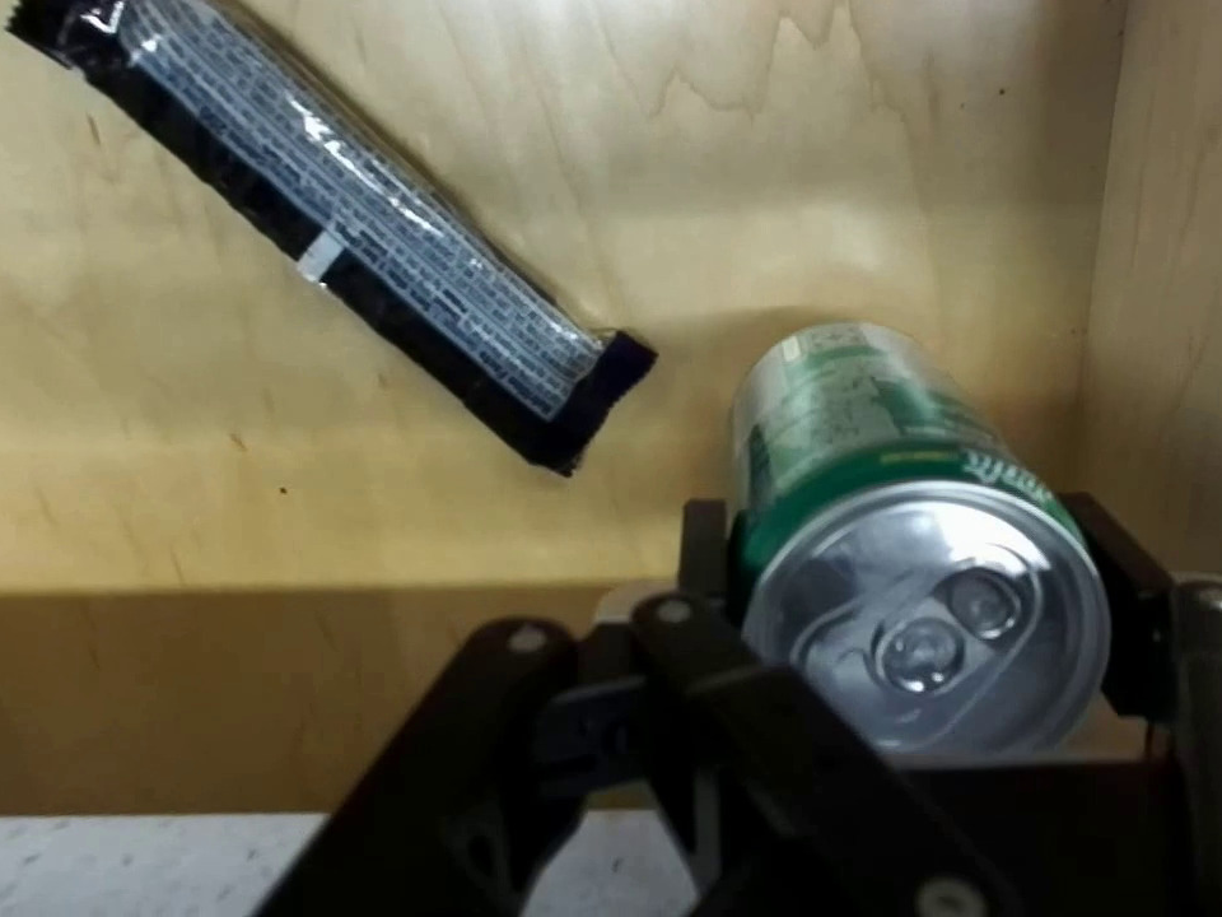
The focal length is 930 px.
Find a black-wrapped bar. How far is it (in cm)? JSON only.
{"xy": [365, 242], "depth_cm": 22.0}
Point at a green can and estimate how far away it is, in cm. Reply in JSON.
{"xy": [844, 394], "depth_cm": 16.7}
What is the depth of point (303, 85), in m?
0.210
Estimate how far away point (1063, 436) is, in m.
0.265
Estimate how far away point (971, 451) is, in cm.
14.2
